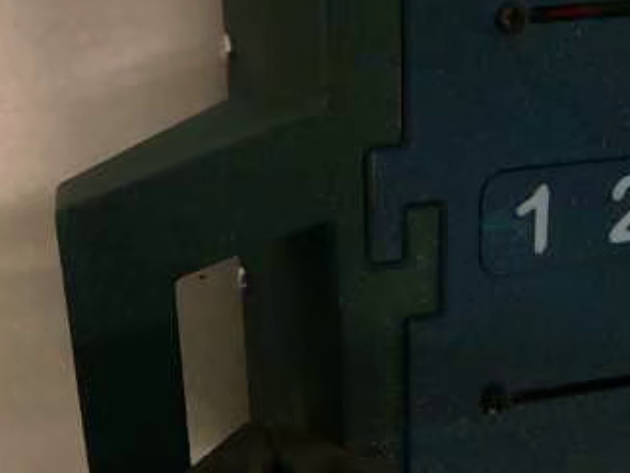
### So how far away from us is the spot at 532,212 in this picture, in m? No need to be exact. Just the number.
0.14

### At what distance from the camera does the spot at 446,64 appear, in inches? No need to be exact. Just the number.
5

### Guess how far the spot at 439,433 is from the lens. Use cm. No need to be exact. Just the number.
15

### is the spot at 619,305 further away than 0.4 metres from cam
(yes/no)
no

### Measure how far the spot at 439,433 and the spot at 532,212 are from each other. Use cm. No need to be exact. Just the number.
4

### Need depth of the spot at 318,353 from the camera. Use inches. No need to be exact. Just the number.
6

